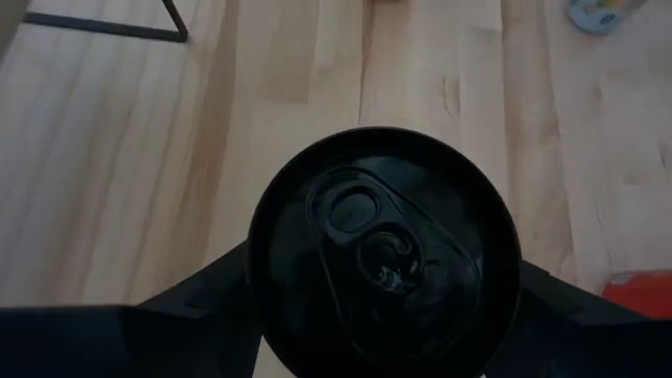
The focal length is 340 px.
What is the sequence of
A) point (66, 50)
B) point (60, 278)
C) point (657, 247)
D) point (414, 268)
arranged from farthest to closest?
point (66, 50)
point (657, 247)
point (60, 278)
point (414, 268)

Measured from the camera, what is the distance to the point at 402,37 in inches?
13.07

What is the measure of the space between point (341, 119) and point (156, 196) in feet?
0.550

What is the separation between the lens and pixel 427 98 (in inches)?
12.35

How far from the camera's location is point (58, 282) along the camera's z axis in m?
0.252

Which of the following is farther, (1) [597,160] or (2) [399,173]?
(1) [597,160]

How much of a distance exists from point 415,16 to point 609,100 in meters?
0.204

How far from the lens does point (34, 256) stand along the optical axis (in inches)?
10.08

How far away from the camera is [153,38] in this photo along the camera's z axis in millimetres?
317

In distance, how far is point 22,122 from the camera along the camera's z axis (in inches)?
11.32

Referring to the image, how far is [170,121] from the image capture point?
0.294m

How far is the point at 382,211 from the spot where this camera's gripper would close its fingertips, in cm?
3.3

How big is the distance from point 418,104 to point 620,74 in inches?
8.22

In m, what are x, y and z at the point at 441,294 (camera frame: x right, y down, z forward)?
(0.023, 0.023, 0.077)

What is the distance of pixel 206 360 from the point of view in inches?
2.30

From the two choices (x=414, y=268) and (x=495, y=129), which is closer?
(x=414, y=268)

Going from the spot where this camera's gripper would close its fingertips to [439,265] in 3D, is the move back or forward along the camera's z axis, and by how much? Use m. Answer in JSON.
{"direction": "back", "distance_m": 0.031}

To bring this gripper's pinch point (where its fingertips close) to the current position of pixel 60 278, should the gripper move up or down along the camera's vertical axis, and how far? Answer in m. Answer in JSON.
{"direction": "down", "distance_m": 0.046}

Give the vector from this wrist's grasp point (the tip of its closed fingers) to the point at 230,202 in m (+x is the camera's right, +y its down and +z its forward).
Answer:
(-0.098, -0.011, 0.167)

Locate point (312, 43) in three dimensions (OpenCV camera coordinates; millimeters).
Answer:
(-25, -143, 325)

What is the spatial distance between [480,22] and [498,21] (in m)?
0.019

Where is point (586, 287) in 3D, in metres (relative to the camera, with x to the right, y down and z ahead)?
(0.199, 0.076, 0.270)

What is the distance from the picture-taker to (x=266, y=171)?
0.936ft

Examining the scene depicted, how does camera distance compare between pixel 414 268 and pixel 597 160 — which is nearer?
pixel 414 268

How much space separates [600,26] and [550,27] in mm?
42

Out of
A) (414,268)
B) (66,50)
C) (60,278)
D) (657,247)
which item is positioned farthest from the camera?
(66,50)

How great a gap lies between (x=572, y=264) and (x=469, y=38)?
22.9 centimetres
